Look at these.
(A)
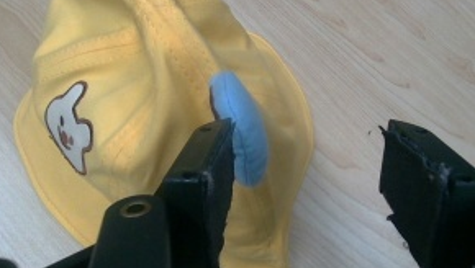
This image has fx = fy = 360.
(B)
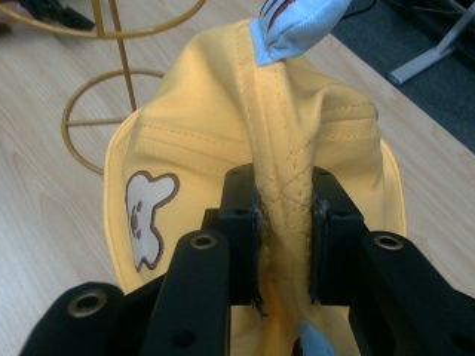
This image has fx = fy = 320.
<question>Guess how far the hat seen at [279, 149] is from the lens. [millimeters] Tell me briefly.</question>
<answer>Approximately 87 mm.</answer>
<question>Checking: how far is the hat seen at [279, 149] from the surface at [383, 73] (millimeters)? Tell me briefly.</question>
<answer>I get 1566 mm.</answer>
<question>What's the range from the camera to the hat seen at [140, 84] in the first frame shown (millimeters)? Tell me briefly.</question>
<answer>About 166 mm from the camera.</answer>
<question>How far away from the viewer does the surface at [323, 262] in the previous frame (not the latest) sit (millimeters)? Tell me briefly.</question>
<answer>245 mm from the camera.</answer>
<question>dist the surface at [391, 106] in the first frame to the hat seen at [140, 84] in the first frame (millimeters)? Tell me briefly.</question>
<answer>Around 222 mm.</answer>
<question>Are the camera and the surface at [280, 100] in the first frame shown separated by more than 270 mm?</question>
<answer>no</answer>
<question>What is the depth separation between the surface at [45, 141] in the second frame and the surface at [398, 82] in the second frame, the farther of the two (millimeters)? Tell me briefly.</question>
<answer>Roughly 1024 mm.</answer>
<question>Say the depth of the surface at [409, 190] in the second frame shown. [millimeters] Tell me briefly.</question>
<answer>400 mm from the camera.</answer>
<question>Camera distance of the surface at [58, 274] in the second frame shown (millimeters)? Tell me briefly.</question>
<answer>It's roughly 295 mm from the lens.</answer>
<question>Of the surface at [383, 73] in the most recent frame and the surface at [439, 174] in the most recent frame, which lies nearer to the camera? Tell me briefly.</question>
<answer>The surface at [439, 174] in the most recent frame, by the look of it.</answer>
